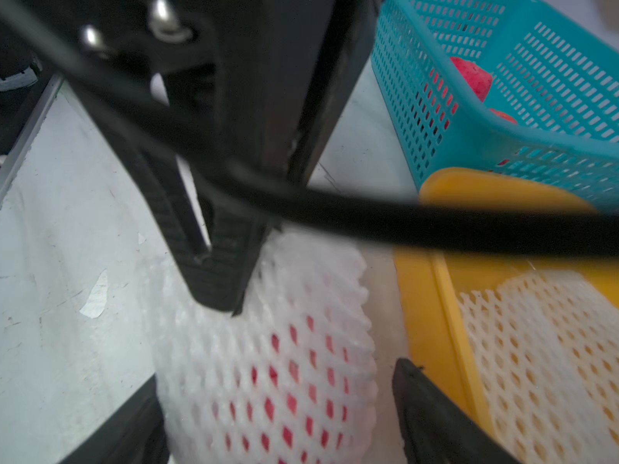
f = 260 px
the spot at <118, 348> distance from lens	0.15 meters
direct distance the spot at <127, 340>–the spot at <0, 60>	0.27 meters
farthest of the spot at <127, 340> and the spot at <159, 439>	the spot at <127, 340>
